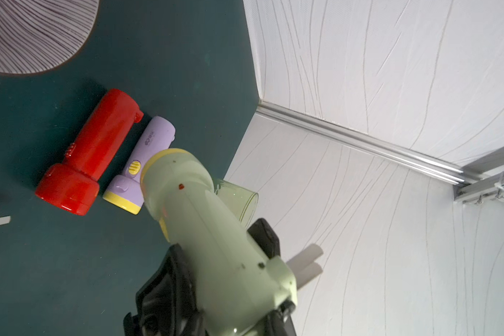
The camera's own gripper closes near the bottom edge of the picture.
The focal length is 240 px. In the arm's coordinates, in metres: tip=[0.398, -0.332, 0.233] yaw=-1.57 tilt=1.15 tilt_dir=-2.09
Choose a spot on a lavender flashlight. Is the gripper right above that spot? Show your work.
Lavender flashlight: at (122, 194)
Going straight down, the gripper lands at: (236, 325)
Error right in the picture ≈ 0.069 m (measured parallel to the ground, though from here the point appears left of the landing spot)
Error up in the picture ≈ -0.126 m (measured parallel to the ground, though from here the point appears above the landing spot)
Picture right, in the arm's axes = (cos(yaw), sin(yaw)) = (cos(-1.57), sin(-1.57)) = (0.001, -1.000)
Picture up, in the arm's axes = (-sin(yaw), cos(yaw)) = (1.000, 0.001)
Move = error right × picture right + error up × picture up = 0.069 × (0.001, -1.000) + (-0.126) × (1.000, 0.001) = (-0.126, -0.069) m
Target = tip + move = (0.398, -0.332) + (-0.126, -0.069) = (0.272, -0.401) m
Length of the move = √((-0.126)² + (-0.069)²) = 0.144 m
Lined up (within 0.02 m)? 0.144 ≥ 0.02, so no
